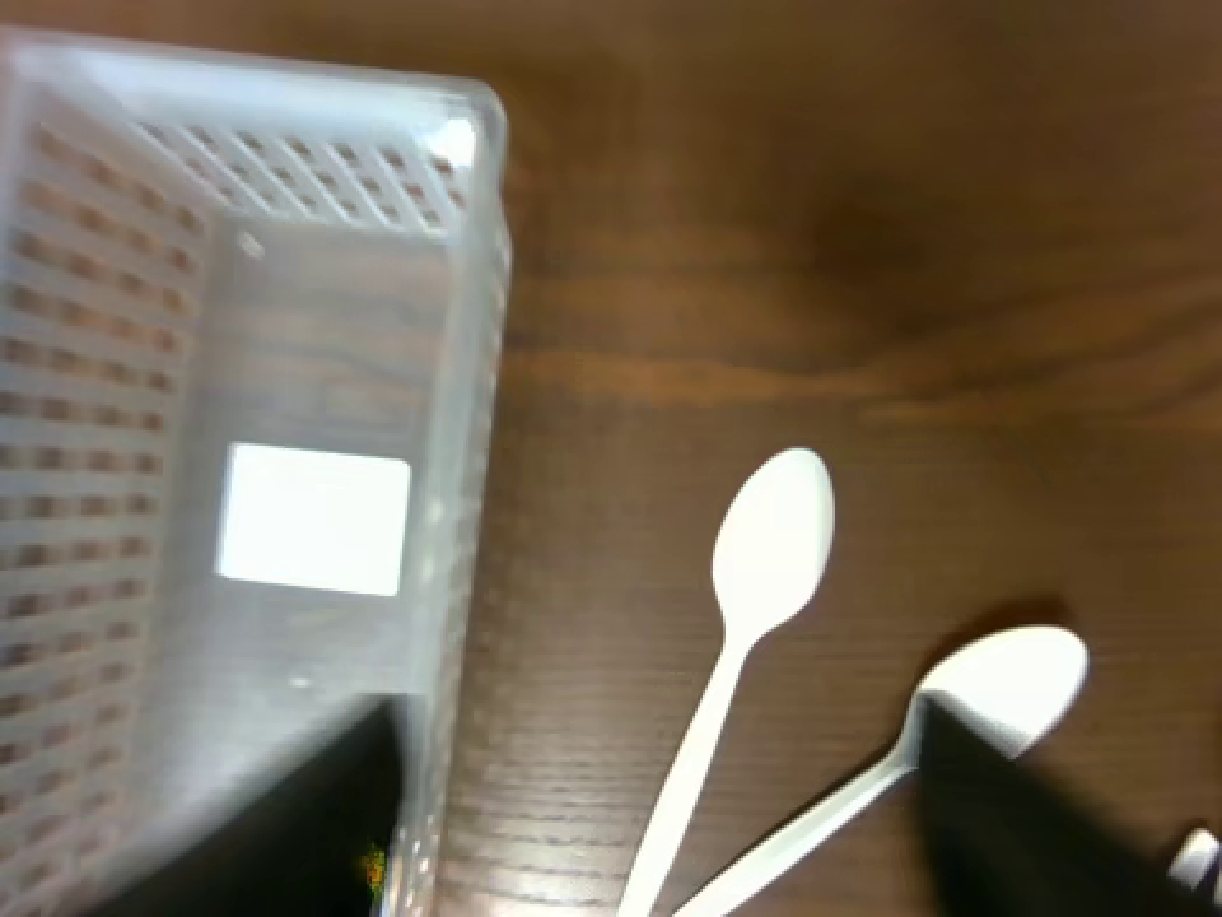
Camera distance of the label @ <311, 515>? 0.279 metres.
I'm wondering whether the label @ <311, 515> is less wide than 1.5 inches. no
